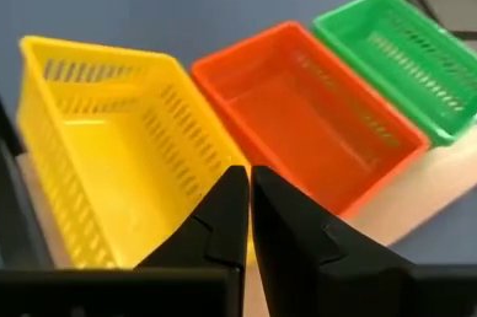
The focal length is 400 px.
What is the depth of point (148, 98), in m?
0.297
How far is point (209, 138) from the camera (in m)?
0.265
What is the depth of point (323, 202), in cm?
31.3
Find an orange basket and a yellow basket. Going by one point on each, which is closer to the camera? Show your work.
Orange basket: pixel (315, 127), depth ≈ 35.9 cm
Yellow basket: pixel (132, 146), depth ≈ 29.6 cm
Compare the depths: 29.6 < 35.9
Closer: yellow basket
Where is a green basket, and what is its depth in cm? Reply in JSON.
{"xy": [438, 82], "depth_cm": 38.7}
